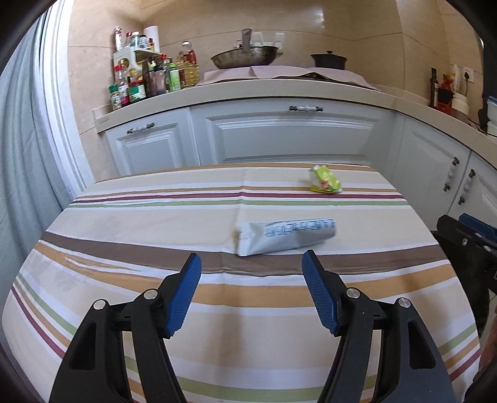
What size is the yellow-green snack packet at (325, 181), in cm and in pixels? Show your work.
Physical span: about 4.5 cm
Opposite edges: (324, 164), (326, 193)
Span in the image = sqrt((326 - 324)^2 + (193 - 164)^2) = 29 px
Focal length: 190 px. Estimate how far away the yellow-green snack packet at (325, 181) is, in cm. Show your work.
Depth = focal length * physical span / span in the image = 190 * 4.5 / 29 = 29.5 cm
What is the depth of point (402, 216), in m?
0.230
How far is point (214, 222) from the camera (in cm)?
25.0
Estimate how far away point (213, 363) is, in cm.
11.1
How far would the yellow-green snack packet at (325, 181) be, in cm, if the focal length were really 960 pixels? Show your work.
Depth = focal length * physical span / span in the image = 960 * 4.5 / 29 = 149.0 cm
